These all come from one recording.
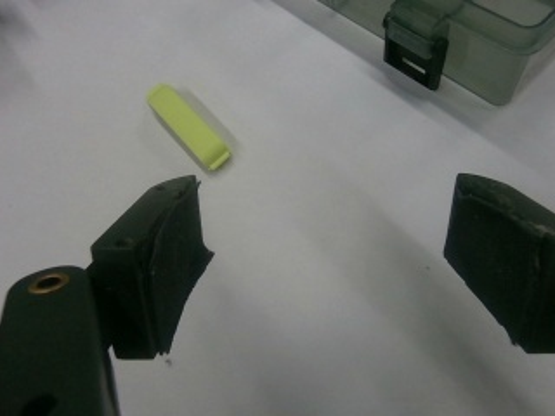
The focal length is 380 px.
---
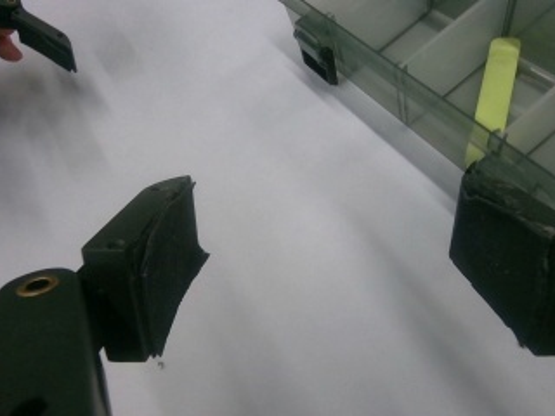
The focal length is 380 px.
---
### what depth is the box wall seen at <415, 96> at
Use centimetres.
15.1

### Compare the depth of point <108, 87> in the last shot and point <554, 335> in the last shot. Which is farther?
point <108, 87> in the last shot

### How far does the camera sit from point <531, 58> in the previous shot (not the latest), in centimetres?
11.7

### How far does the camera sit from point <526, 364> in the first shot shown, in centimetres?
11.1

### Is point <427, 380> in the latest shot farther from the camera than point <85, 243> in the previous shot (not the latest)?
no

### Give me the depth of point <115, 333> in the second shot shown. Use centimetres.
7.5

